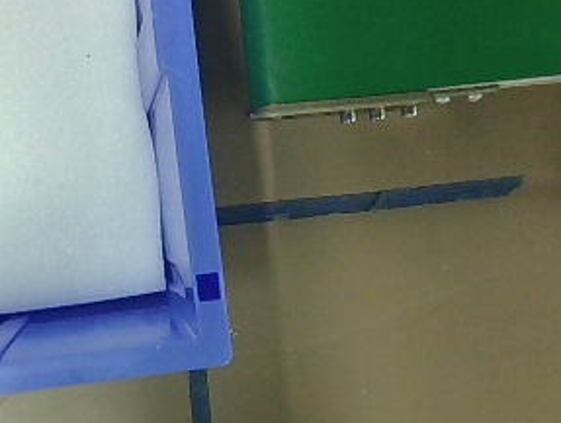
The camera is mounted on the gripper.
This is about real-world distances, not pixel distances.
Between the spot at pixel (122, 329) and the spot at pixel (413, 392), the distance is 190 mm.
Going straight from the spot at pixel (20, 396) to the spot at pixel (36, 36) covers 181 mm.
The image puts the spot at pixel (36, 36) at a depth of 419 mm.
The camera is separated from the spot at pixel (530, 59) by 424 mm.
